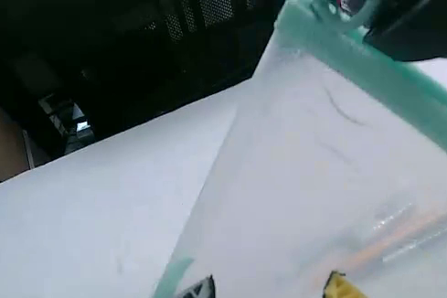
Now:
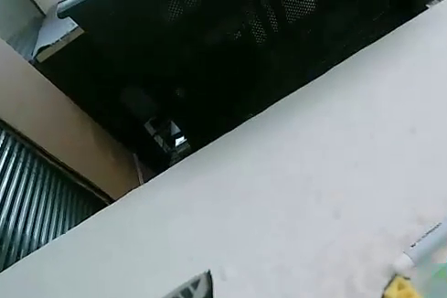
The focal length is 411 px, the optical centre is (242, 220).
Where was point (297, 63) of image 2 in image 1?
[210, 68]
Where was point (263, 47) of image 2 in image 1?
[178, 46]
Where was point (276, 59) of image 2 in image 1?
[190, 60]
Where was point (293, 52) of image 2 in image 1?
[207, 56]
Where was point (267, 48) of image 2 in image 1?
[182, 48]
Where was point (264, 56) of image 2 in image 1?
[178, 55]
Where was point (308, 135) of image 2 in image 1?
[214, 140]
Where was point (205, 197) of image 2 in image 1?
[105, 188]
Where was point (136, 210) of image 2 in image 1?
[26, 194]
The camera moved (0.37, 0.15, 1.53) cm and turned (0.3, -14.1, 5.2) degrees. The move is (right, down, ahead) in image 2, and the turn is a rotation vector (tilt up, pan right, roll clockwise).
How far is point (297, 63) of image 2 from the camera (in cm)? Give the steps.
Same point in image 1: (210, 68)
Lens distortion: small
Corrected for the turn = (210, 68) rotated by (-0.3, 14.1, -5.2) degrees = (298, 68)
Disparity in y = 68 - 63 = 5 px, too small to triangulate
Depth: about 60.8 cm
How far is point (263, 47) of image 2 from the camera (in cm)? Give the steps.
Same point in image 1: (178, 46)
Lens distortion: small
Corrected for the turn = (178, 46) rotated by (-0.3, 14.1, -5.2) degrees = (264, 53)
Disparity in y = 53 - 47 = 6 px, too small to triangulate
Depth: about 56.9 cm
